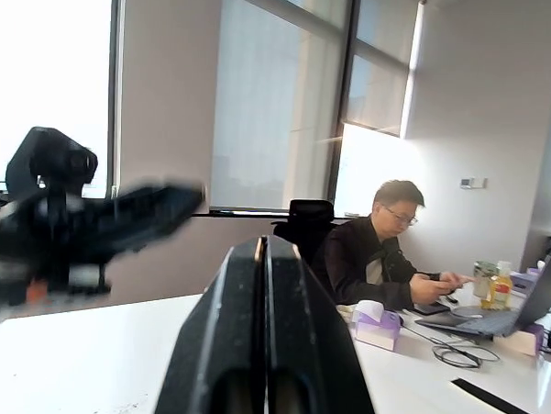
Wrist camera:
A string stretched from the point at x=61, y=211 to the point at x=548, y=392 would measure 916 millimetres.
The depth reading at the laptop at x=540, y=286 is 683 millimetres.
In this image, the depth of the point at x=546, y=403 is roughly 527 millimetres.
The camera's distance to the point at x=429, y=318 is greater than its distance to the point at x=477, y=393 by 323 millimetres.
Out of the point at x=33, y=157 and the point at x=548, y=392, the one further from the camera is the point at x=548, y=392.
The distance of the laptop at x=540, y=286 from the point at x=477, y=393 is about 332 millimetres.
